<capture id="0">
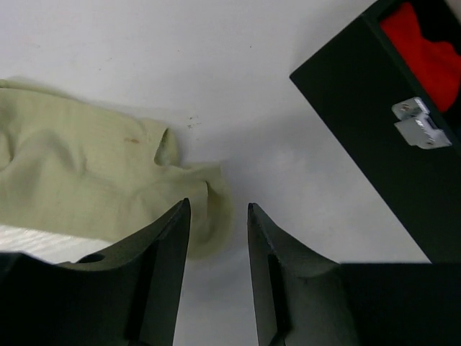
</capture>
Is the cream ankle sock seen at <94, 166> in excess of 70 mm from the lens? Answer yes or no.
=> yes
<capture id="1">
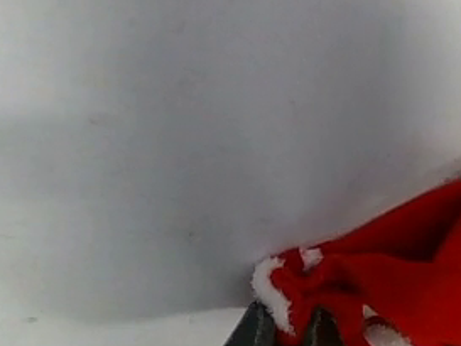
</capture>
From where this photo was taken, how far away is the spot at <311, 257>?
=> about 146 mm
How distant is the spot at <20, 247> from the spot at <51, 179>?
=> about 16 mm
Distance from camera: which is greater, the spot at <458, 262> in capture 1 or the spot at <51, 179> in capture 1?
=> the spot at <458, 262> in capture 1
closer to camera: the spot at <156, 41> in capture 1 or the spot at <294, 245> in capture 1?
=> the spot at <156, 41> in capture 1
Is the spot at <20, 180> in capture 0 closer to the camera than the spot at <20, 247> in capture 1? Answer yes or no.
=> no
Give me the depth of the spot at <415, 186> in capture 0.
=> about 181 mm
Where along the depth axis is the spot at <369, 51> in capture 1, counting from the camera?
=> about 118 mm
